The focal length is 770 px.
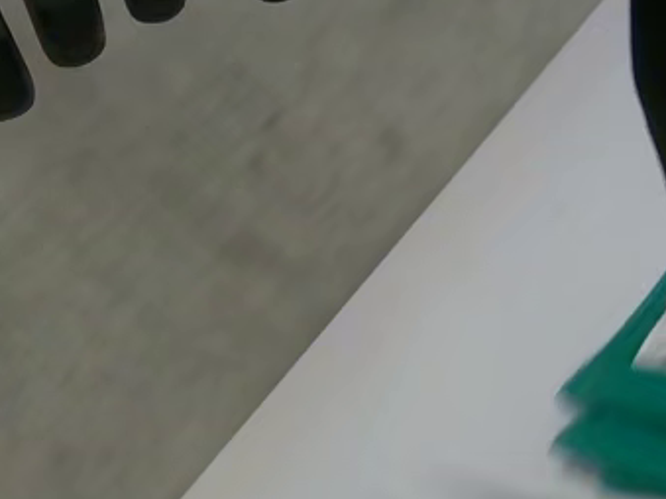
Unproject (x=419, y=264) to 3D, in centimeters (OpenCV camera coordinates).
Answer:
(7.1, 1.3, 64.8)

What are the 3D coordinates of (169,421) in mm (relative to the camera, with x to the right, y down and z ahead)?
(-142, 150, 661)

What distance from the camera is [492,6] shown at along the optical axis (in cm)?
81.9

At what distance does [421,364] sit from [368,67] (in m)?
0.37

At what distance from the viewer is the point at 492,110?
807 millimetres

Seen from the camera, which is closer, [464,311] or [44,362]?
[464,311]

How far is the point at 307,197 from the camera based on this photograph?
725mm

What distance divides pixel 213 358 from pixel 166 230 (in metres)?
0.12

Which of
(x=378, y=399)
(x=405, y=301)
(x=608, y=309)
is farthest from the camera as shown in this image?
(x=405, y=301)

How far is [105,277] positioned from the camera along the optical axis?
2.134ft

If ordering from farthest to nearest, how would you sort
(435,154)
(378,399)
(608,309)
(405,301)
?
(435,154)
(405,301)
(378,399)
(608,309)

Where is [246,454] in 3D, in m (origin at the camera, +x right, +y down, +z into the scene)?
(-0.070, 0.166, 0.612)

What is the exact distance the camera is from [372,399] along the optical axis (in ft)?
1.64

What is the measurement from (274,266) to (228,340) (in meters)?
0.08

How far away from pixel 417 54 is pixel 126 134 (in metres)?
0.30

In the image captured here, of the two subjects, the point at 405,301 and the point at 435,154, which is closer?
the point at 405,301

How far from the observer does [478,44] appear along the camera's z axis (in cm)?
80.9

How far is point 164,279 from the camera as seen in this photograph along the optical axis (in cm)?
66.9

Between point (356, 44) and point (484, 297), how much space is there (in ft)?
1.18

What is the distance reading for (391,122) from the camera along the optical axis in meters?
0.76

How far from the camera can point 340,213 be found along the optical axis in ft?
2.42

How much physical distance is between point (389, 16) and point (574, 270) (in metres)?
0.43

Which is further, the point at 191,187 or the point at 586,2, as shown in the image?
the point at 586,2
